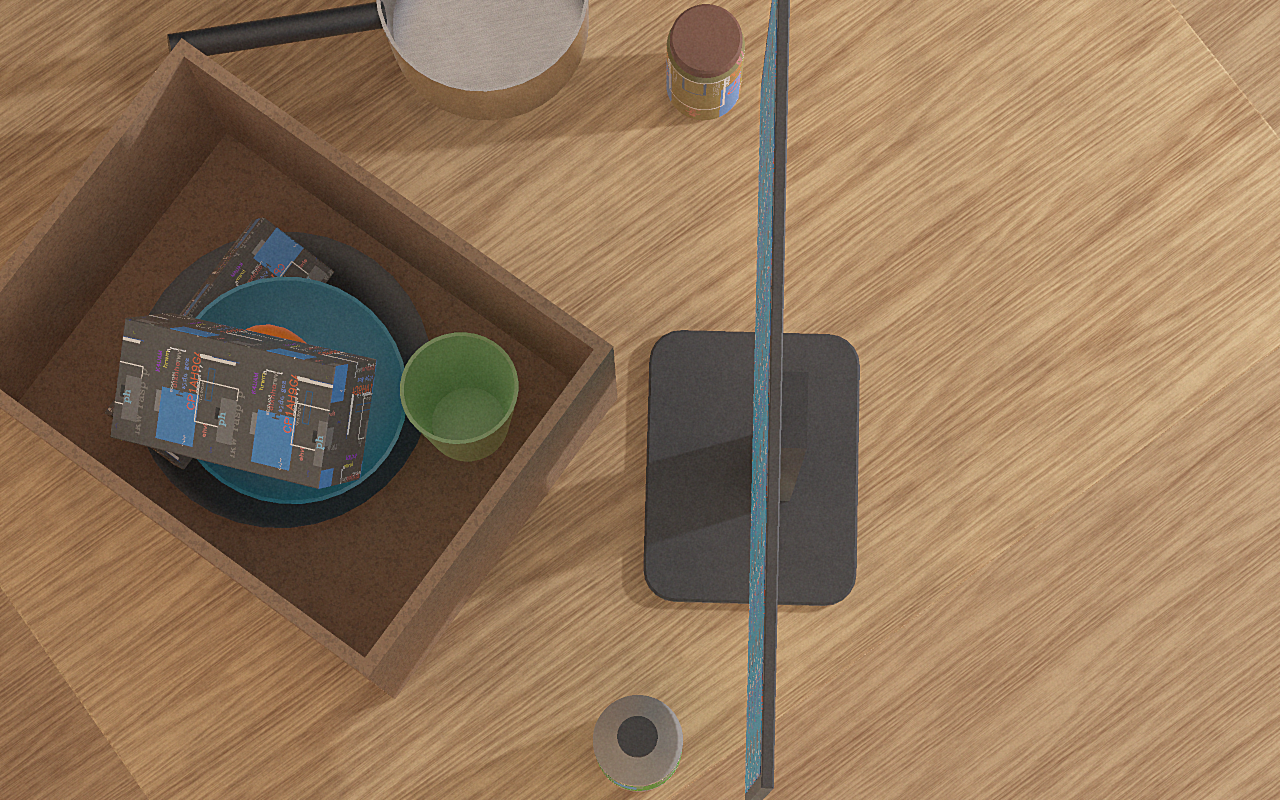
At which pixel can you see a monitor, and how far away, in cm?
[720, 447], 232.7 cm

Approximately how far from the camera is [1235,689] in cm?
298.1

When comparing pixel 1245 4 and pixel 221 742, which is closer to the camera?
pixel 221 742

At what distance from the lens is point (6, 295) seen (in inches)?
84.81

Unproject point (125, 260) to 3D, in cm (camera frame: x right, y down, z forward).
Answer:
(-41.8, -11.3, 235.8)

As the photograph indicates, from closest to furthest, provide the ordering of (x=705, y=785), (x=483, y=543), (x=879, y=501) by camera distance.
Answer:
(x=483, y=543), (x=879, y=501), (x=705, y=785)

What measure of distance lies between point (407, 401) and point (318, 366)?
6.45 inches

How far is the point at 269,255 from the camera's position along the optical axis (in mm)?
2262

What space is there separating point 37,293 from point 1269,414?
54.60 inches

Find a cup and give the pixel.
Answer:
(460, 394)

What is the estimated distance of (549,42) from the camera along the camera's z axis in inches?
94.17

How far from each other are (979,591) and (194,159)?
1041mm

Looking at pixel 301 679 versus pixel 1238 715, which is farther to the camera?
pixel 1238 715

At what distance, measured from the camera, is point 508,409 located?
225.8 cm

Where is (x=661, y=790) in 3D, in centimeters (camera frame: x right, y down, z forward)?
(1.7, 30.8, 229.0)

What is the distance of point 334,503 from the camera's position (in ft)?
7.587

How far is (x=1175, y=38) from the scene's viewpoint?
2394mm

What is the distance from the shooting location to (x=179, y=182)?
2353 mm

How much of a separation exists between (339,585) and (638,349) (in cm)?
30.7
